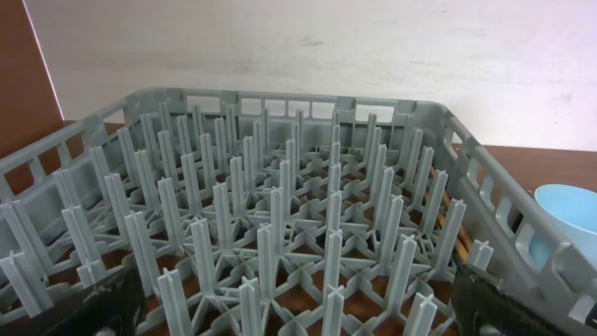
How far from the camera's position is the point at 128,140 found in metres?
0.444

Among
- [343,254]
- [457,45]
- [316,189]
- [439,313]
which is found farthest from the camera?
[457,45]

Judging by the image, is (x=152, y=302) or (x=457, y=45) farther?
(x=457, y=45)

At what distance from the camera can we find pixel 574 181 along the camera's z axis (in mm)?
489

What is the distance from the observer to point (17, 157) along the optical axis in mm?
300

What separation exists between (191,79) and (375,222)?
44.3 cm

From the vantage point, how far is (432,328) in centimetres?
26.3

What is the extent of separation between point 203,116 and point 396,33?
1.156 feet

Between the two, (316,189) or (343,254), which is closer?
(343,254)

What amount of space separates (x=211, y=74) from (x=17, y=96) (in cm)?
34.9

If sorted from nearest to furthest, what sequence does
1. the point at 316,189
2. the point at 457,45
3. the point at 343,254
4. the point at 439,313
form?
1. the point at 439,313
2. the point at 343,254
3. the point at 316,189
4. the point at 457,45

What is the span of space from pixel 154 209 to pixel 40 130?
1.430 ft

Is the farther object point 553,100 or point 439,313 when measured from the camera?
point 553,100

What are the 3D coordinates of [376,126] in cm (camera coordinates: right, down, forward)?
(13.0, -6.9, 53.2)

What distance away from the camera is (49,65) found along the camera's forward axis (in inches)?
24.84

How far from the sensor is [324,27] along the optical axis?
1.770ft

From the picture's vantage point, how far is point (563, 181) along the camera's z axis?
489 mm

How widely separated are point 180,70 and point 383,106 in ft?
1.247

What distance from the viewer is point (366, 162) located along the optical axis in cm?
49.4

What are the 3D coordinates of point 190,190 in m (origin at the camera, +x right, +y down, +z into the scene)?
(-0.128, 0.027, 0.381)

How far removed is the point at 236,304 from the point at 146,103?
38.1cm

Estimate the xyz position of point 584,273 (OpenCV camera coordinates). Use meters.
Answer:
(0.186, 0.068, 0.204)

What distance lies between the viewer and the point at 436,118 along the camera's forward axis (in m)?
0.491
